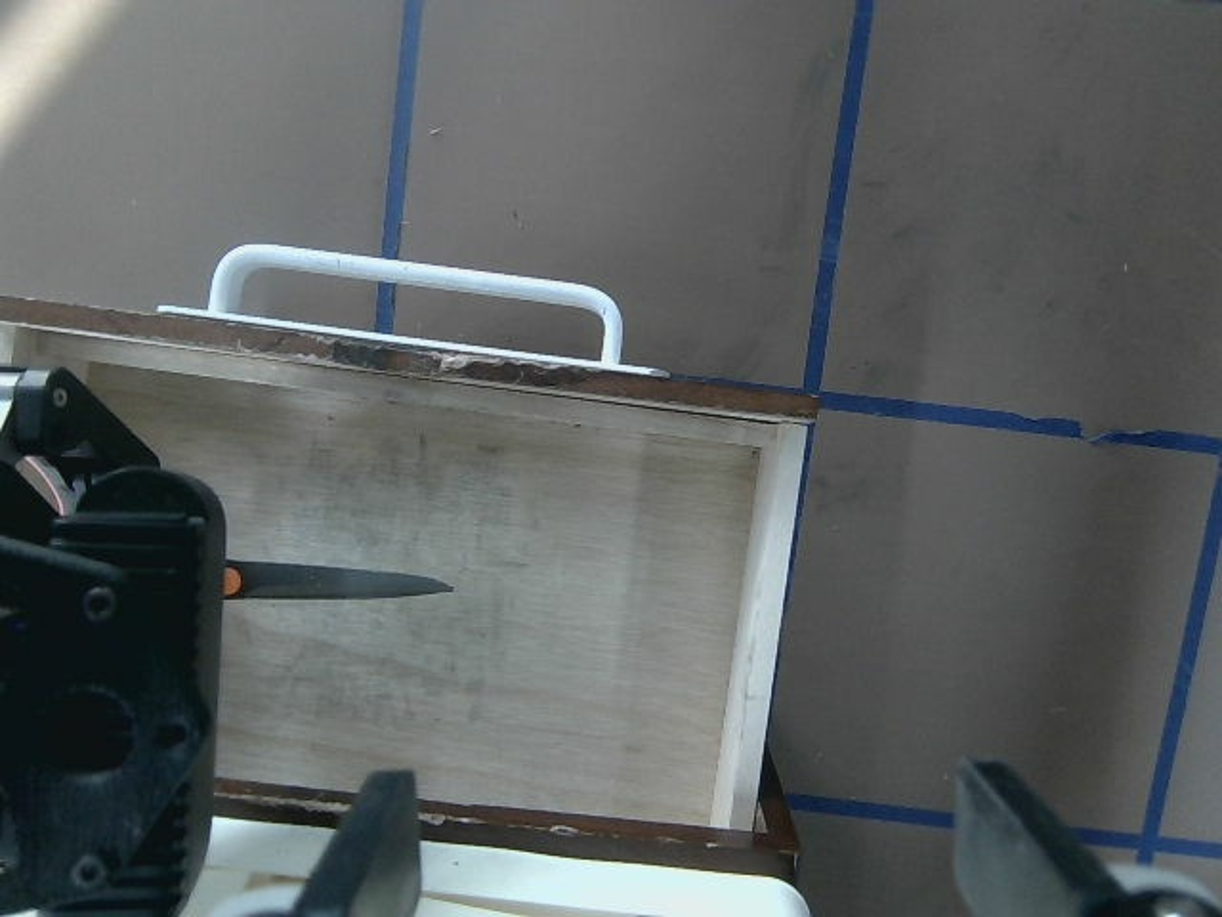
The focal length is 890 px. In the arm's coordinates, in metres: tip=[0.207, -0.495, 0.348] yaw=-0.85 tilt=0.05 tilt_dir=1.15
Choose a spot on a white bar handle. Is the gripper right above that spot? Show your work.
White bar handle: at (249, 258)
Where the gripper would land: (658, 563)
Offset right in the image ≈ -0.159 m
Offset up in the image ≈ 0.130 m
Image right, in the arm's axes = (cos(yaw), sin(yaw)) = (cos(-0.85), sin(-0.85)) = (0.660, -0.751)
Image up, in the arm's axes = (-sin(yaw), cos(yaw)) = (0.751, 0.660)
Move = offset right · image right + offset up · image up = -0.159 · (0.660, -0.751) + 0.130 · (0.751, 0.660) = (-0.007, 0.205) m
Goal = tip + move = (0.207, -0.495) + (-0.007, 0.205) = (0.200, -0.290) m
Distance to move = √((-0.007)² + 0.205²) = 0.205 m
Lined up (within 0.02 m)? 0.205 ≥ 0.02, so no
